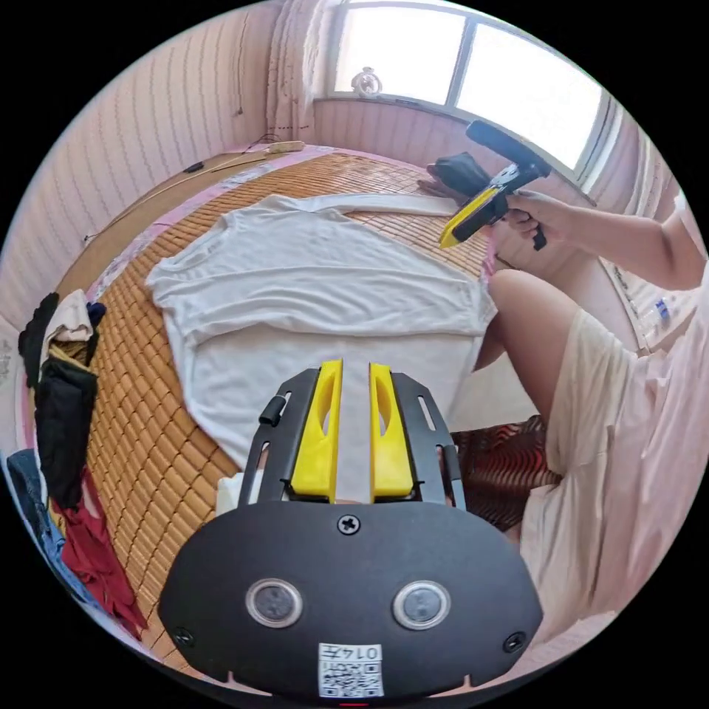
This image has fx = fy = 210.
Q1. How far does the spot at pixel (x=461, y=275) lie from the point of view of this shot? Report lengths in mm.
A1. 391 millimeters

Q2. The spot at pixel (x=461, y=275) from the spot at pixel (x=249, y=385), distance? Report lengths in mm.
A2. 449 millimeters

Q3. Can you see whether the spot at pixel (x=538, y=328) or the spot at pixel (x=301, y=467) is farther from the camera?
A3. the spot at pixel (x=538, y=328)

Q4. Would the spot at pixel (x=249, y=385) be farther from the viewpoint than the spot at pixel (x=367, y=315)? Answer yes or no.
A4. no

